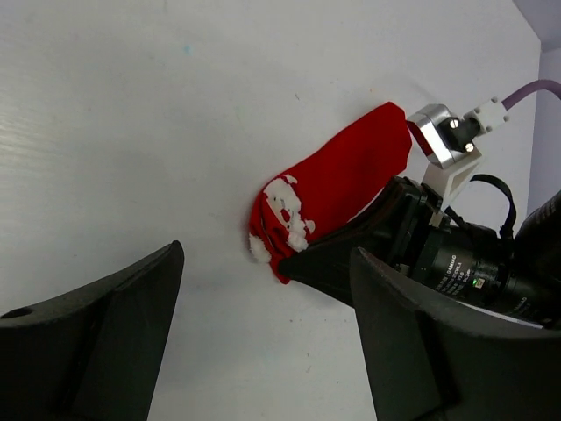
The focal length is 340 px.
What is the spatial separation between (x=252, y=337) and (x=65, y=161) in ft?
0.63

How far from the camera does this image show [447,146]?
23.4 cm

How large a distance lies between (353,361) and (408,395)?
1.011 feet

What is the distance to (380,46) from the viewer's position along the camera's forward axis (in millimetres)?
378

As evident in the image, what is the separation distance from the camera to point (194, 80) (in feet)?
0.82

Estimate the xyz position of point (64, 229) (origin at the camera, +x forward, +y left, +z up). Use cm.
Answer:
(20.4, 12.9, -1.0)

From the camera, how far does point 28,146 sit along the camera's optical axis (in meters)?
0.19

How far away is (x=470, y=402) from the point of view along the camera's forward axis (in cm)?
6.1

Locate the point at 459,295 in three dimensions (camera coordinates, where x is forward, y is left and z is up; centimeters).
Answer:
(24.9, -13.2, -6.0)

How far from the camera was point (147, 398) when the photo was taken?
0.11 meters

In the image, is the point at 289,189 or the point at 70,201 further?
the point at 289,189

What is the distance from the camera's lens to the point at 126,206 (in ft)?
0.74

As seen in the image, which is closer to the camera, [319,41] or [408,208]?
[408,208]

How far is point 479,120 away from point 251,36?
0.18 m

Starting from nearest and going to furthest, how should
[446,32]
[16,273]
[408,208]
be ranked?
1. [16,273]
2. [408,208]
3. [446,32]

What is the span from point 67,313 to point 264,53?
0.867 ft

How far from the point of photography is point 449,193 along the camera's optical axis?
236 millimetres

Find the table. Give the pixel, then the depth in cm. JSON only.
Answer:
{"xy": [132, 105], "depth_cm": 22.5}
